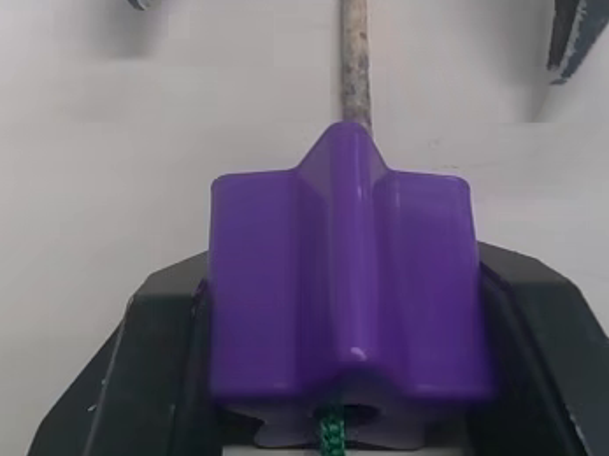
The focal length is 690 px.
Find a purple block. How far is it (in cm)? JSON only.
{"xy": [346, 267], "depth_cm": 7.1}
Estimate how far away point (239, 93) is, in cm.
12.0
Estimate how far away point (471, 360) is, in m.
0.07
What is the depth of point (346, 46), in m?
0.12
